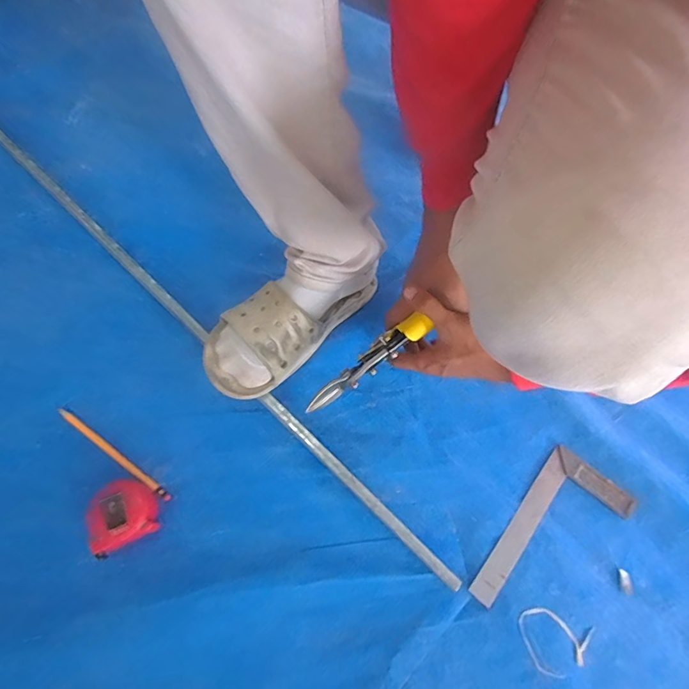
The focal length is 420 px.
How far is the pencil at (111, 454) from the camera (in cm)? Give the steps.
Edge pixels: (59, 408), (170, 499)
True span across the view ≈ 16.2 cm
Span in the image = √((170 − 59)² + (499 − 408)²) = 144 px
Depth = focal length × true span / span in the image = 420 × 16.2 / 144 = 47.2 cm
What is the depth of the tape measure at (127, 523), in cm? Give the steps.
Edge pixels: (118, 479), (118, 550)
True span across the view ≈ 7.5 cm
Span in the image = 550 − 479 = 71 px
Depth = focal length × true span / span in the image = 420 × 7.5 / 71 = 44.4 cm
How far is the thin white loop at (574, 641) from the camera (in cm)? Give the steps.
Edge pixels: (517, 628), (593, 628)
True span across the view ≈ 7.6 cm
Span in the image = 593 − 517 = 76 px
Depth = focal length × true span / span in the image = 420 × 7.6 / 76 = 42.0 cm
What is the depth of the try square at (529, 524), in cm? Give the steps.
Edge pixels: (591, 465), (486, 608)
True span across the view ≈ 19.6 cm
Span in the image = √((591 − 486)² + (608 − 465)²) = 177 px
Depth = focal length × true span / span in the image = 420 × 19.6 / 177 = 46.5 cm
